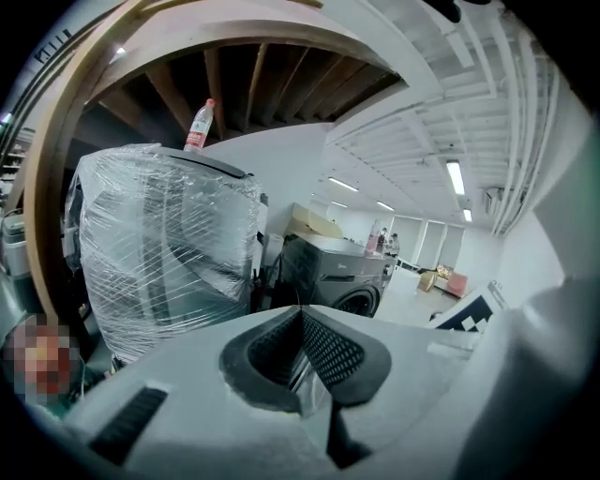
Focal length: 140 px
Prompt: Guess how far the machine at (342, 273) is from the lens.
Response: Looks like 2.0 ft.

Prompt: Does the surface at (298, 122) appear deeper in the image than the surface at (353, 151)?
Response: no

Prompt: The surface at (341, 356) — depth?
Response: Somewhere near 0.2 ft.

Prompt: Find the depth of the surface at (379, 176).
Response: I'd say 11.1 ft.

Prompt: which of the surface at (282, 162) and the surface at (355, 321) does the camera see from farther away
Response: The farther one is the surface at (282, 162).

